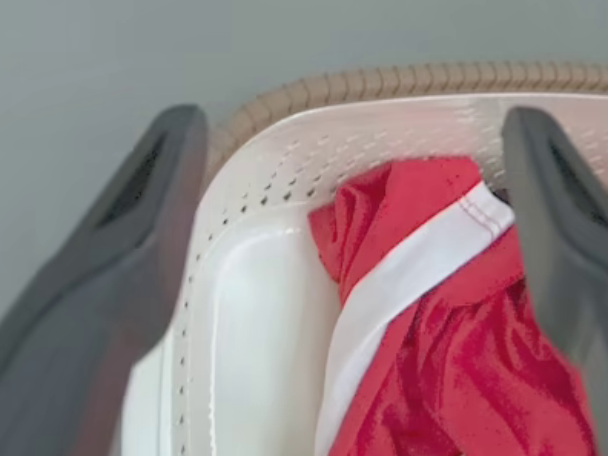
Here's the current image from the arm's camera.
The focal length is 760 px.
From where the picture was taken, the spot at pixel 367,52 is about 397 mm away.
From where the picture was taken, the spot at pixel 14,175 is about 349 mm away.
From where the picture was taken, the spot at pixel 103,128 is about 361 mm away.
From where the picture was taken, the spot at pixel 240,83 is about 379 mm away.
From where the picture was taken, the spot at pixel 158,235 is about 89 mm away.
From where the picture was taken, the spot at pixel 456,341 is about 313 mm away.
